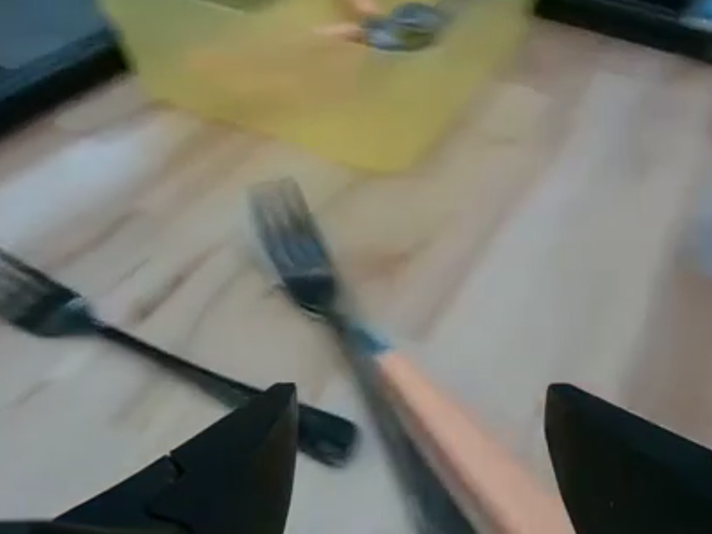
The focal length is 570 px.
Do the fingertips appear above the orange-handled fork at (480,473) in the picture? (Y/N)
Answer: Y
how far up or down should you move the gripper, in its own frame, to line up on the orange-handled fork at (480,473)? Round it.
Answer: 5 centimetres down
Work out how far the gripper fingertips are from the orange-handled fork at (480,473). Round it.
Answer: approx. 8 centimetres
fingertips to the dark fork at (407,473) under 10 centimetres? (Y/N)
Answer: Y
